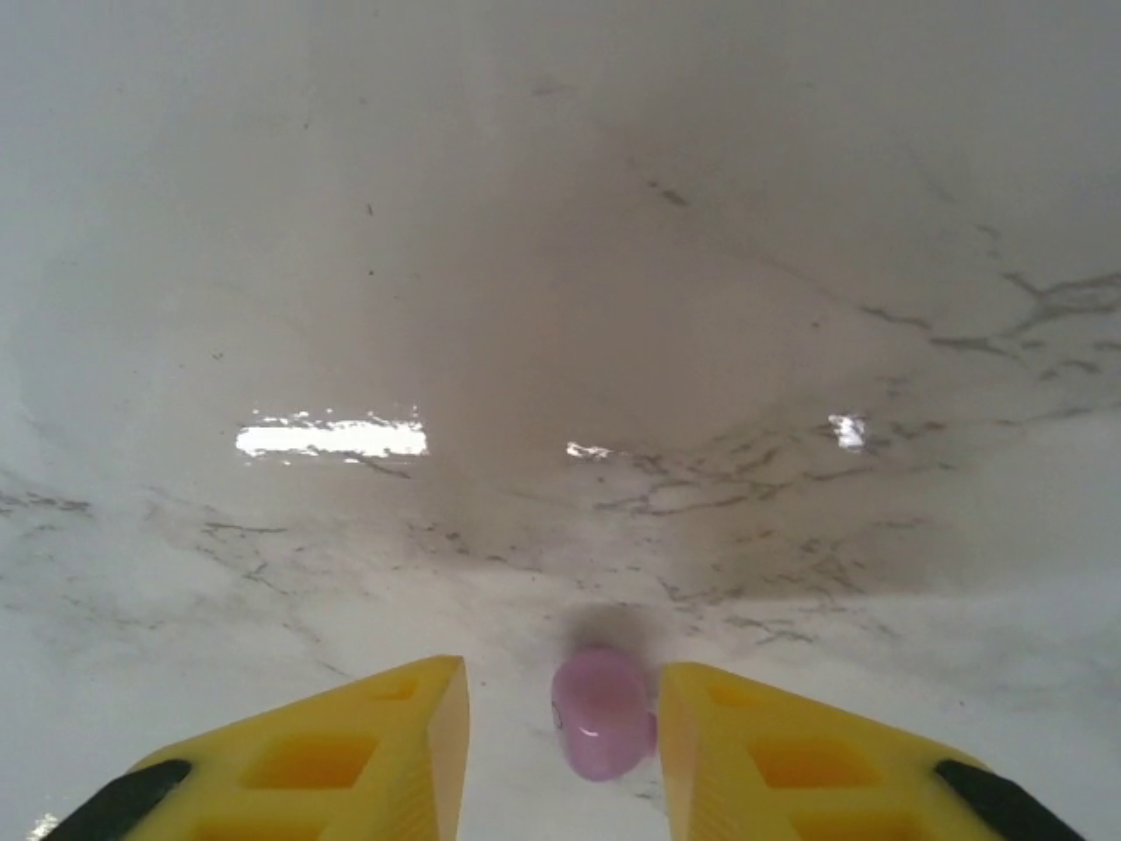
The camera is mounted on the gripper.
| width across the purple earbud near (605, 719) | 1.4 cm. |
